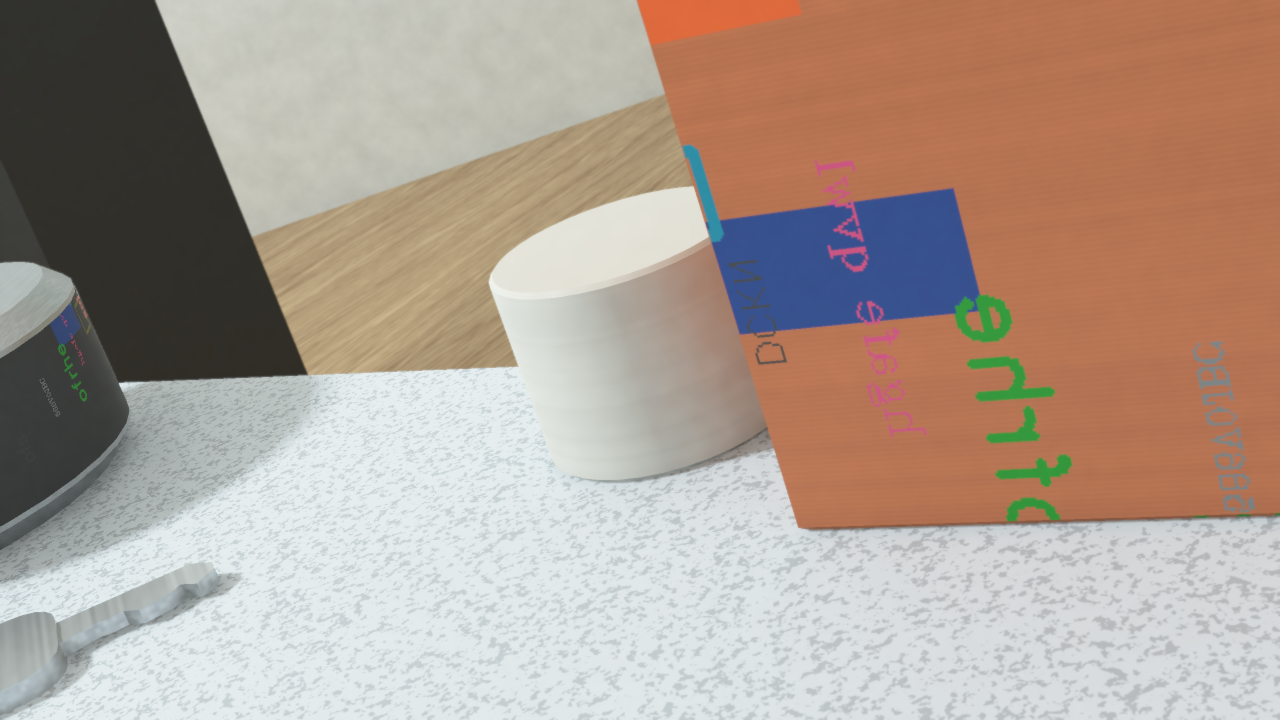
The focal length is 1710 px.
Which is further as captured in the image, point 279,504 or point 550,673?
point 279,504

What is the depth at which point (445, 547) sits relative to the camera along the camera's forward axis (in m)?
0.24

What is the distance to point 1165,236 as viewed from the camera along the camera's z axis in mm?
173

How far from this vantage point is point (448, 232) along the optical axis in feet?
10.44

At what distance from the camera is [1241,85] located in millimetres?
163

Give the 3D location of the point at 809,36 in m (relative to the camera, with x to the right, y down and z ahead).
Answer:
(0.018, -0.034, 0.180)

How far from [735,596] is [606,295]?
0.156 ft

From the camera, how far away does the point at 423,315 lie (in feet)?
9.03

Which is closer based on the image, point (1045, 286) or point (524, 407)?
point (1045, 286)

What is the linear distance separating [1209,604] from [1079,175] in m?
0.04

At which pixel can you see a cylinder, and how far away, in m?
[628,340], 0.230 m

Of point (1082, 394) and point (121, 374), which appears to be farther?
point (121, 374)

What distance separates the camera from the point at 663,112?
3.54 metres

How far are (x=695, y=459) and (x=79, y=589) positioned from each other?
10.1 centimetres

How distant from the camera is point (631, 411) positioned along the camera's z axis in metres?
0.23

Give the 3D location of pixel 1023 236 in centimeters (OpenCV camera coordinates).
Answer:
(4.0, -1.3, 17.9)

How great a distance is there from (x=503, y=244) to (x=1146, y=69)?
9.341ft

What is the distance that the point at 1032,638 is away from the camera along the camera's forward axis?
0.17m
